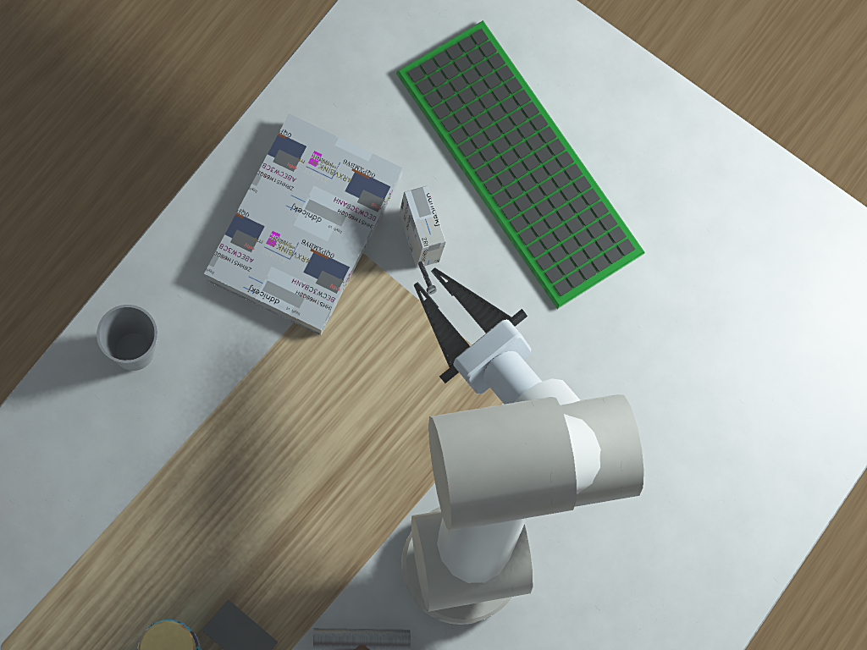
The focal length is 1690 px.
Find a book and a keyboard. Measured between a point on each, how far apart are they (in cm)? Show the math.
Book: at (304, 224), depth ≈ 202.5 cm
Keyboard: at (520, 164), depth ≈ 207.9 cm
Offset in the image plane ≈ 27.2 cm
Depth offset = 207.9 - 202.5 = 5.4 cm
Distance = √(offset in the image plane² + depth offset²) = √(27.2² + 5.4²) = 27.7 cm
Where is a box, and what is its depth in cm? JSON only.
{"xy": [422, 226], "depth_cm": 197.3}
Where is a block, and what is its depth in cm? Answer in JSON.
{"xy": [237, 630], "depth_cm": 191.4}
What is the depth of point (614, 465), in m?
1.670
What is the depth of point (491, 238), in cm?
207.1
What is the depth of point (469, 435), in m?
1.494
